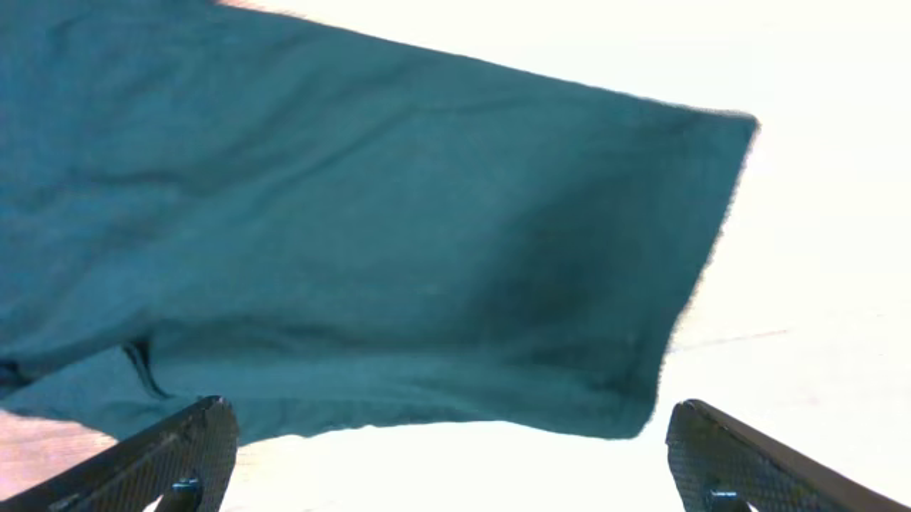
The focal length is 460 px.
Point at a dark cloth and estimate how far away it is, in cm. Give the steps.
Location: (352, 229)
Endpoints: (362, 423), (379, 40)
Size in pixels = √((379 - 362)² + (423 - 40)²) = 383 px
Physical size ≈ 28.9 cm
Depth = focal length · physical size / size in pixels = 460 · 28.9 / 383 = 34.7 cm
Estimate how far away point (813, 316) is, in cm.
28.9
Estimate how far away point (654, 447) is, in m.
0.323
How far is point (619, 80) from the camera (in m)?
0.293
